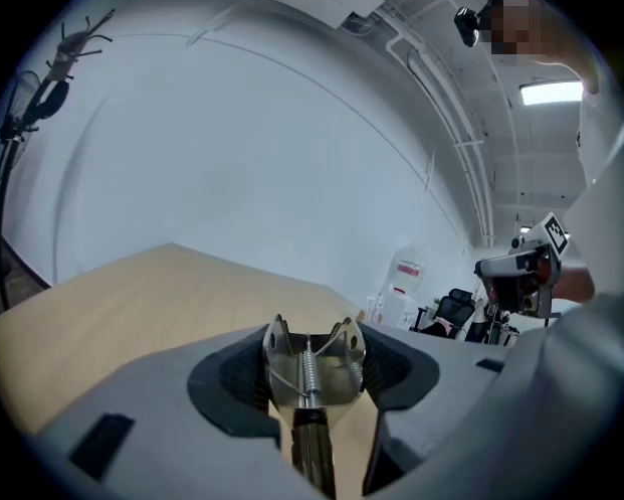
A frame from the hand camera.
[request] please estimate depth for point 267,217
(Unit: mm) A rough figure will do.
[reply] 822
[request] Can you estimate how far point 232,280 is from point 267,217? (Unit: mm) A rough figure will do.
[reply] 415
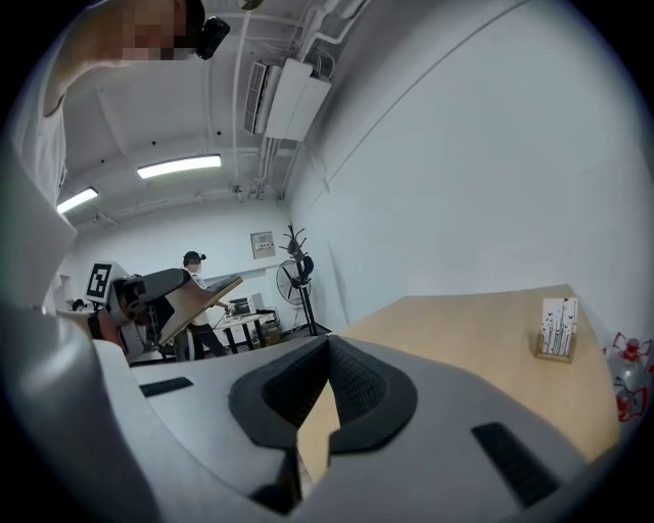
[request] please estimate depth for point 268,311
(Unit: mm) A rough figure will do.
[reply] 1939
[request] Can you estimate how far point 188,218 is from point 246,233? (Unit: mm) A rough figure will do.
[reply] 1392
